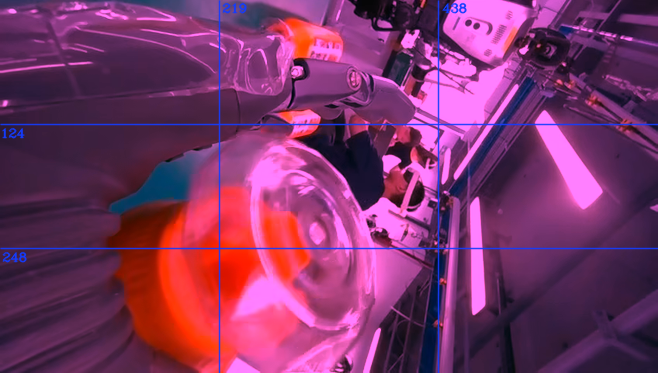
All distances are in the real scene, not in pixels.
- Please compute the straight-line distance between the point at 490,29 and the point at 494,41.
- Roughly 1.2 in.
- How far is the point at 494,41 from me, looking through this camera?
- Roughly 30.3 in.
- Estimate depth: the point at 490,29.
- Roughly 30.1 in.
